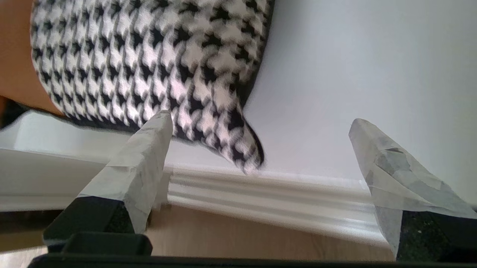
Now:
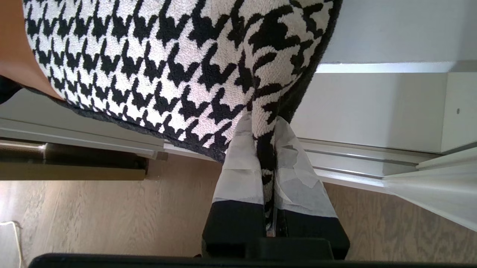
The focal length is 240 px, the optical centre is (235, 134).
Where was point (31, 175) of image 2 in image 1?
[32, 239]
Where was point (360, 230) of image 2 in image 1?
out of view
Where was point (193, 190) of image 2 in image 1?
[201, 241]
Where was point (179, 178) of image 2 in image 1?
[186, 228]
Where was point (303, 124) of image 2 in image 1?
[313, 175]
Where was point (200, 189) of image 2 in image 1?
[207, 240]
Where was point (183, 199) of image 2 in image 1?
[190, 251]
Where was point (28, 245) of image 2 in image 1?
out of view
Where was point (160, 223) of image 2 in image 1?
out of view
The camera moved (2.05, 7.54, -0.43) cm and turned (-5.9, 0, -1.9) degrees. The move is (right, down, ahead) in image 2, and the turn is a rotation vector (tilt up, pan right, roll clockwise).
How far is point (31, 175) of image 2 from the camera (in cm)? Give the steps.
In image 1: (32, 239)
Lens distortion: small
With the camera's turn undone = (32, 239) rotated by (5.9, 0, 1.9) degrees = (37, 204)
Shift in y = 204 − 175 = 29 px
Pixels from centre = 204 − 134 = 70 px
Depth = (focal length × move down − pixels from centre × move ahead) / shift = (240 × 7.54 − 70 × (-0.43)) / 29 = (1809.6 − (-30.1)) / 29 = 1839.7 / 29 = 63.4 cm
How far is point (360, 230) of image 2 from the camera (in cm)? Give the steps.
In image 1: out of view, so can't triangulate
Depth by eye ≈ 58.6 cm
